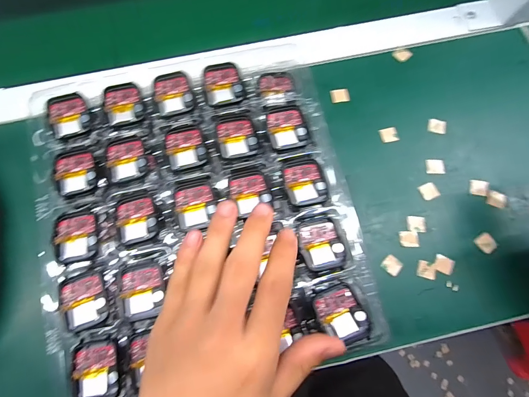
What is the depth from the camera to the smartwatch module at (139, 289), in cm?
25.5
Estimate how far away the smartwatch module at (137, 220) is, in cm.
26.9
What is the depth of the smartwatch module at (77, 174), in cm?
27.9
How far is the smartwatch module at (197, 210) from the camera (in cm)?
27.2
